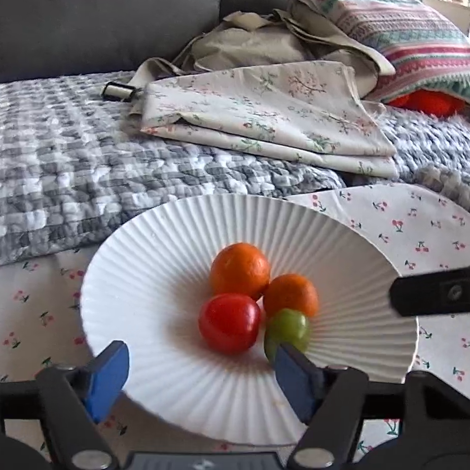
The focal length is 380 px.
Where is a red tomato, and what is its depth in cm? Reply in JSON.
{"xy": [228, 318], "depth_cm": 22.1}
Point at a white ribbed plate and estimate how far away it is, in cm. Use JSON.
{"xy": [146, 288], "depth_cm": 25.1}
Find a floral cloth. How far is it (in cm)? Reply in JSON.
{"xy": [304, 112], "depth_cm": 46.8}
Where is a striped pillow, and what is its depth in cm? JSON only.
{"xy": [431, 55], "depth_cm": 48.1}
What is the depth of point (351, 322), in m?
0.24
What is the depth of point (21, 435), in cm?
17.5
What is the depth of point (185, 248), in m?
0.28
